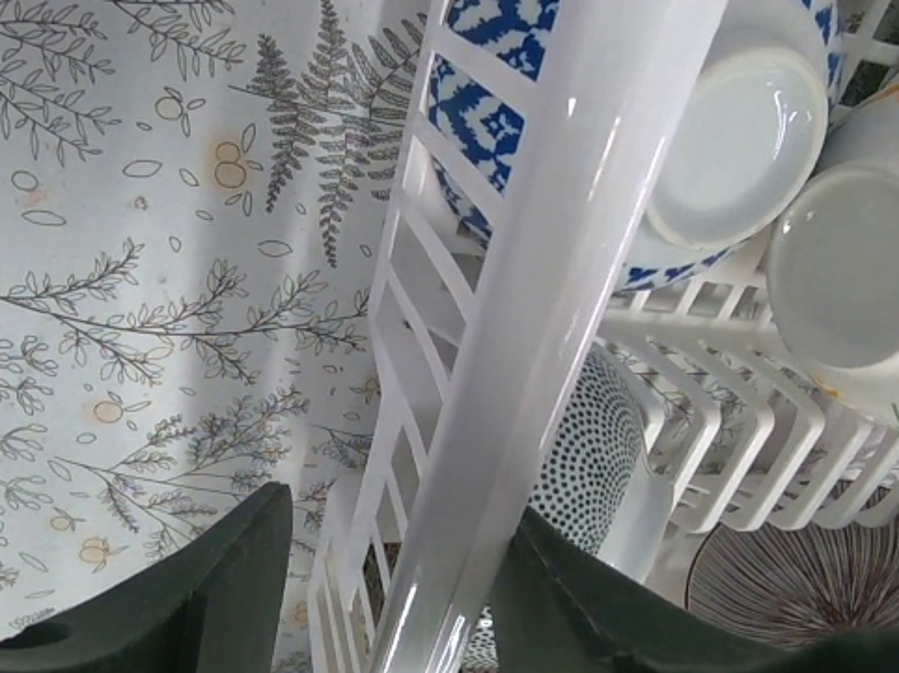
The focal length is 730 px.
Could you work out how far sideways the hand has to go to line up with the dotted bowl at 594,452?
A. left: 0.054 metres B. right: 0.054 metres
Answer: B
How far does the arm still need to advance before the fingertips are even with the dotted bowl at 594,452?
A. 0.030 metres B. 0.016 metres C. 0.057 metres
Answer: A
